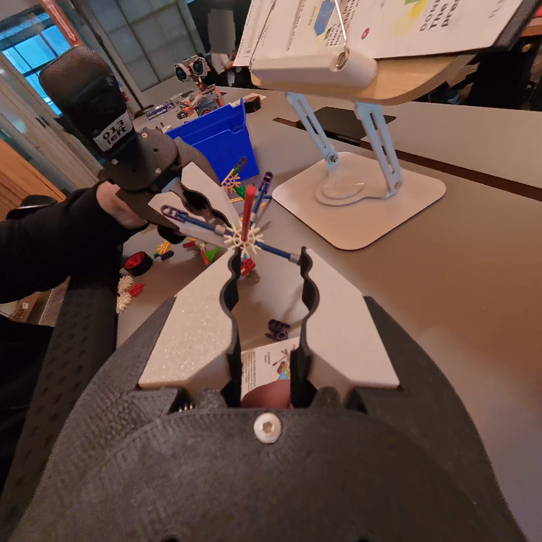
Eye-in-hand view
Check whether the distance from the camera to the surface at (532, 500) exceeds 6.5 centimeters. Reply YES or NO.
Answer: YES
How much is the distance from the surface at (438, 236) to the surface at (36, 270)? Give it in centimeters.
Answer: 56.6
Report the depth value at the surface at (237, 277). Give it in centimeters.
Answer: 12.7
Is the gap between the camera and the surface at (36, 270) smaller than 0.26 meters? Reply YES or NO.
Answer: NO
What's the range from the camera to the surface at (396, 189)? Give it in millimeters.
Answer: 296
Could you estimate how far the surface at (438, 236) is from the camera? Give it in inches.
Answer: 9.9
